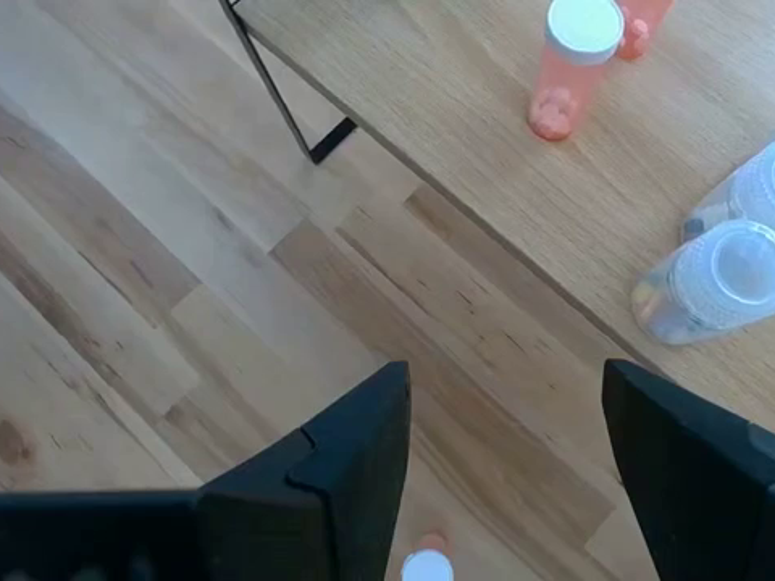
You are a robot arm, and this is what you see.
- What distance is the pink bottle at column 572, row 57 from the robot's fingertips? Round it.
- 5 inches.
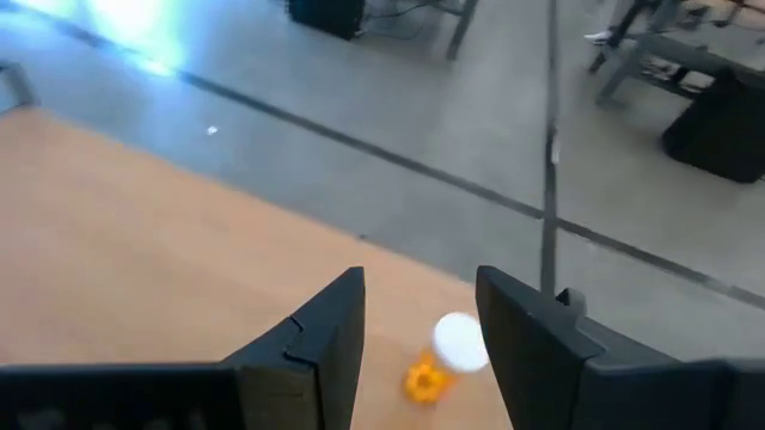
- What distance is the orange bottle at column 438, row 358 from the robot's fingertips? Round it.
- 3 inches.
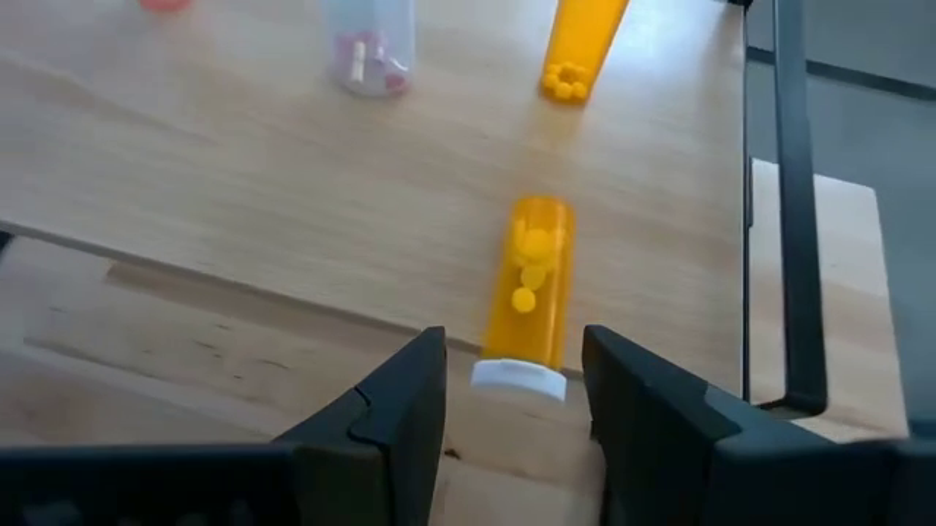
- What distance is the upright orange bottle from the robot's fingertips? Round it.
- 5 inches.
